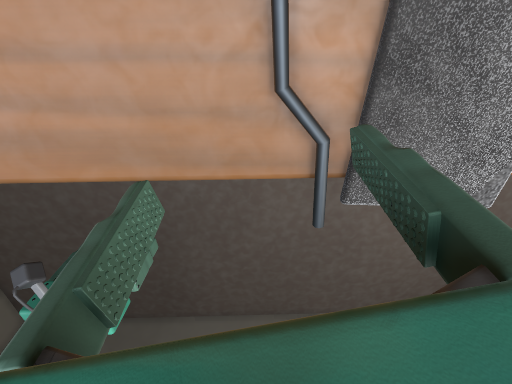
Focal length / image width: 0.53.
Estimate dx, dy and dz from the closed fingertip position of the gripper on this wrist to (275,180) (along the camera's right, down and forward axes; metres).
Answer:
(0.087, -0.040, 1.055)

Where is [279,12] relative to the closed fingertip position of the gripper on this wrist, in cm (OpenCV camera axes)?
(2.3, -14.5, 9.4)

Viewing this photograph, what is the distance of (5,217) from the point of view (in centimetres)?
127.2

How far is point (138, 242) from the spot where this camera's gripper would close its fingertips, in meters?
0.063

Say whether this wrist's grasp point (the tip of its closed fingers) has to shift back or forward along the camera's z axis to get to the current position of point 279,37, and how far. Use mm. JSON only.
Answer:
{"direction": "forward", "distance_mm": 104}

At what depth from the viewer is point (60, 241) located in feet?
4.449

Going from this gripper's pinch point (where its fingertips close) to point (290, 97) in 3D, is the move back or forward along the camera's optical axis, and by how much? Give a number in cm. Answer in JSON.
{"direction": "forward", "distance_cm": 13.2}

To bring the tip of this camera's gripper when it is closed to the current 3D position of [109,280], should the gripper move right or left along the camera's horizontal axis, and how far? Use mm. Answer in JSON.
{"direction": "left", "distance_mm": 50}

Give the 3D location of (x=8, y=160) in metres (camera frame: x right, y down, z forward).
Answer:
(-0.288, -0.037, 0.324)

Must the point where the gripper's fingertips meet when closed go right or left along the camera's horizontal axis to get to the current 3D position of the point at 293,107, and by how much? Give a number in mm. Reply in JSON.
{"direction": "right", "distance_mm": 41}

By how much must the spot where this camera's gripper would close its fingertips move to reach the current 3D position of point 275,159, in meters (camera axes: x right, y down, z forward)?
(0.026, -0.029, 0.185)

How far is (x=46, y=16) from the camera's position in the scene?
25.0 cm

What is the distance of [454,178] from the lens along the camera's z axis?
33.4cm

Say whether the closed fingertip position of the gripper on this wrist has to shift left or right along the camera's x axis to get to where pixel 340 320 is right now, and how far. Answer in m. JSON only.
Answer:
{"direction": "right", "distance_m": 0.017}

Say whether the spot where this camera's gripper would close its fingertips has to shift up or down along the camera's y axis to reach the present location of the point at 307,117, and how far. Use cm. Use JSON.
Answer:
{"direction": "up", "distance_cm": 6.8}

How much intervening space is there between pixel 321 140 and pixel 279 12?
0.419 ft

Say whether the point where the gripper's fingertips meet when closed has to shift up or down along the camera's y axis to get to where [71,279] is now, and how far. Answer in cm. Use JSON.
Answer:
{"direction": "down", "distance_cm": 3.8}

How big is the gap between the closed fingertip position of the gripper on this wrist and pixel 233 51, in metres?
0.177
